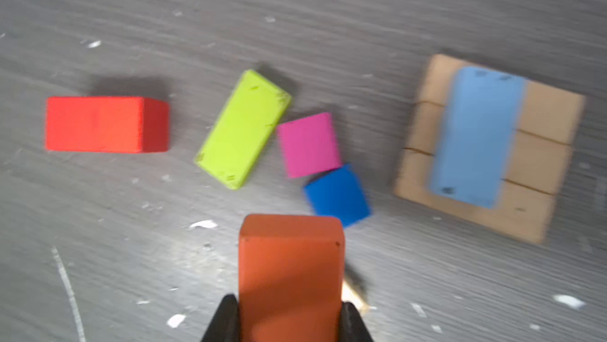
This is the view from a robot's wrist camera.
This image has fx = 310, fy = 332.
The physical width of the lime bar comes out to 3.1cm.
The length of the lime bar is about 6.2cm.
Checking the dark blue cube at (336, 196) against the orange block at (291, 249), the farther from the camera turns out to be the dark blue cube.
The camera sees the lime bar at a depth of 17.6cm.
